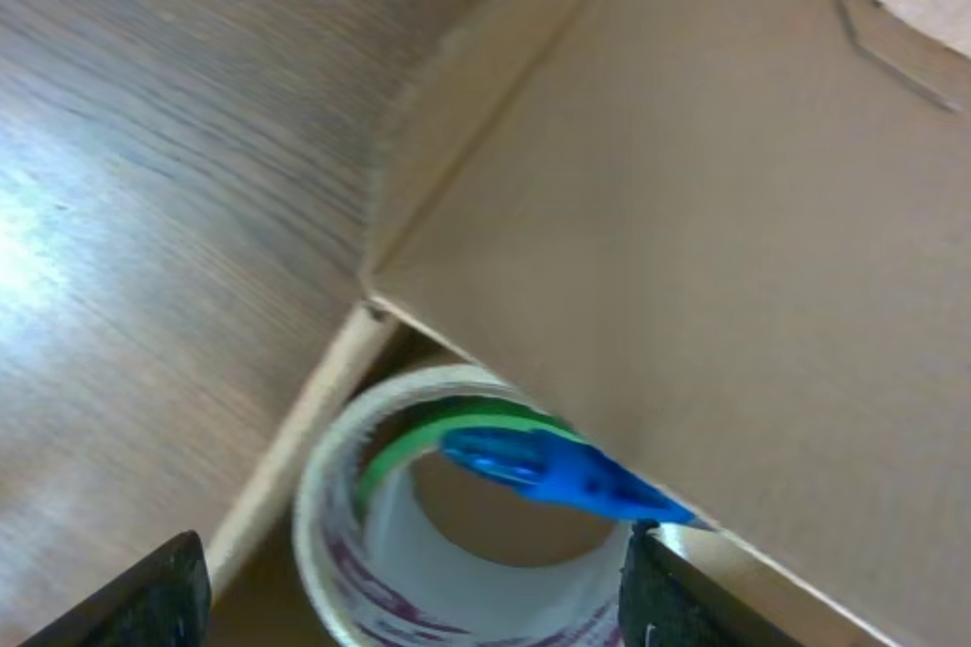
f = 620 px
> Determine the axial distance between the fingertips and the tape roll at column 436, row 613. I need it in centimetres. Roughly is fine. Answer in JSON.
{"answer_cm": 6}
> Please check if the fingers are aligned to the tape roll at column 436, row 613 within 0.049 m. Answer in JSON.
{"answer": false}
